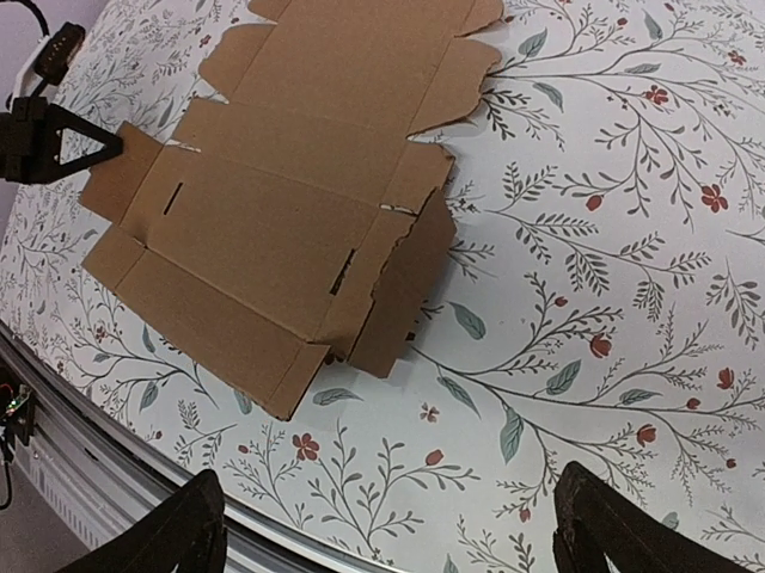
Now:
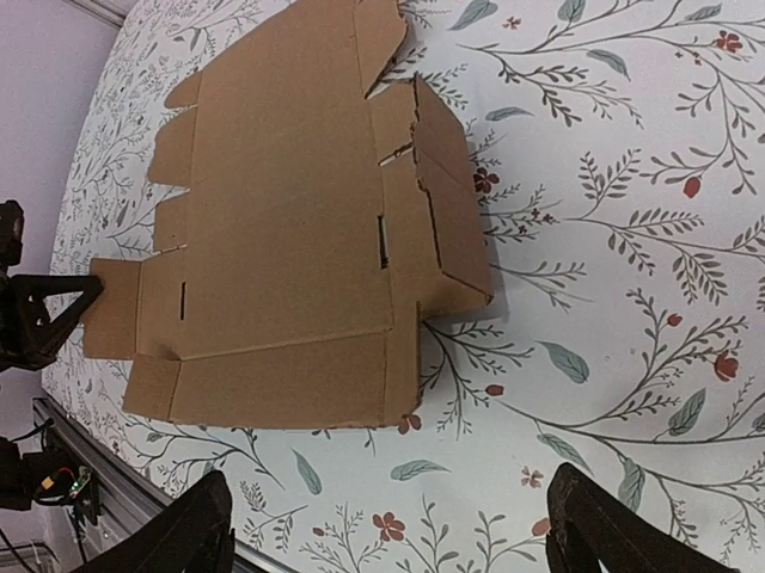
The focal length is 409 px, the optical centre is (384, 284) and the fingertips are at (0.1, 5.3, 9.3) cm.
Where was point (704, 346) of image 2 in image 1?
[583, 327]
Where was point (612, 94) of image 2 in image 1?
[545, 121]
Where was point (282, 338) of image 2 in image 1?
[231, 290]
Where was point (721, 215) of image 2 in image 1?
[614, 228]
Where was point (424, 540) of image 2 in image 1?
[334, 461]
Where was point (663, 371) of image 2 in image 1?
[546, 341]
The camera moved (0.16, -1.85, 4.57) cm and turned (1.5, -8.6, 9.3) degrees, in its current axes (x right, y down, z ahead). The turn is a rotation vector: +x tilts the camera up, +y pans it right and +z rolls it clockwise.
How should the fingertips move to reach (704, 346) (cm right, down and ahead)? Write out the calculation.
Same point in image 1: (583, 327)
Lens distortion: too large to triangulate
Depth ≈ 13.4 cm
Right of the camera ≈ 13.5 cm
Down from the camera ≈ 2.6 cm
Offset = (right, down, depth) - fingertips = (13.5, 2.6, 13.4) - (0.1, 5.3, 9.3) = (13.4, -2.7, 4.1) cm
If I closed now, would that point be between the fingertips? no
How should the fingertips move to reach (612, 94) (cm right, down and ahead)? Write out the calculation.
Same point in image 1: (545, 121)
Lens distortion: too large to triangulate
Depth ≈ 16.5 cm
Right of the camera ≈ 11.3 cm
Down from the camera ≈ -9.4 cm
Offset = (right, down, depth) - fingertips = (11.3, -9.4, 16.5) - (0.1, 5.3, 9.3) = (11.2, -14.7, 7.2) cm
If I closed now, would that point be between the fingertips? no
